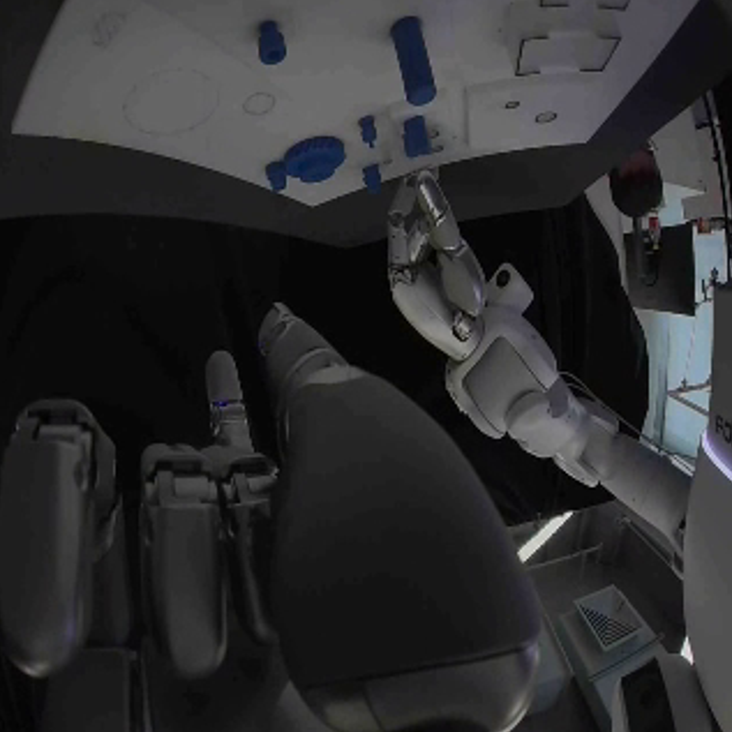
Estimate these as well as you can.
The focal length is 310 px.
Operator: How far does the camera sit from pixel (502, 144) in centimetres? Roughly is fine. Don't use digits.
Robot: Thirty-three centimetres
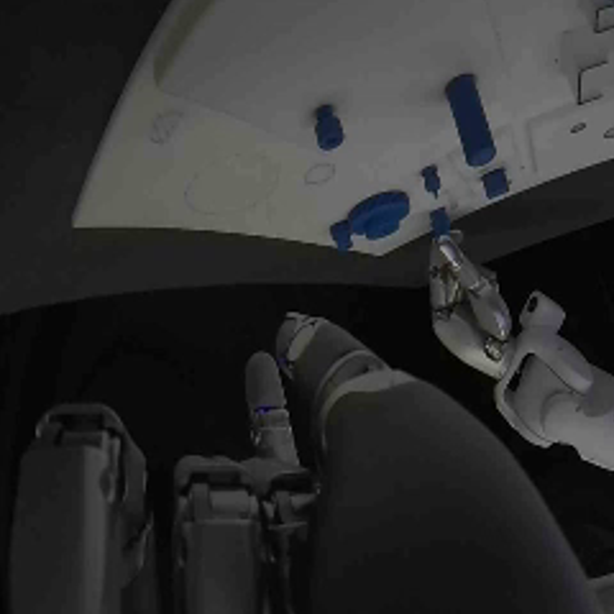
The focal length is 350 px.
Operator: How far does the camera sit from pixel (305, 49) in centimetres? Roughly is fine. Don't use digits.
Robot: Thirteen centimetres
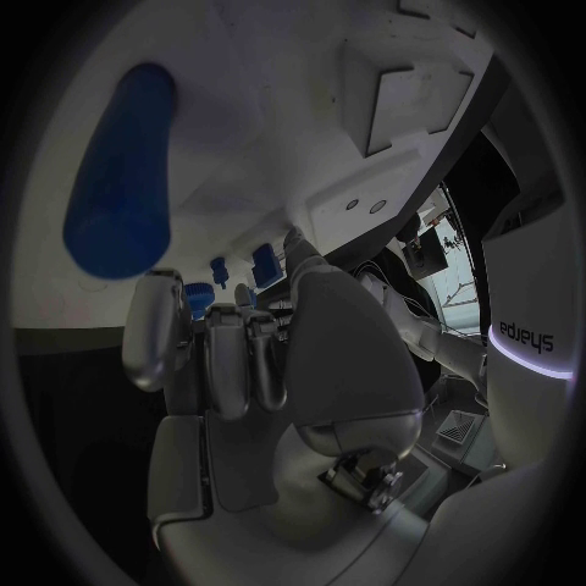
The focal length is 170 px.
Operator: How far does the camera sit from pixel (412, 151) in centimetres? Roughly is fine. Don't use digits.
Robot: Ten centimetres
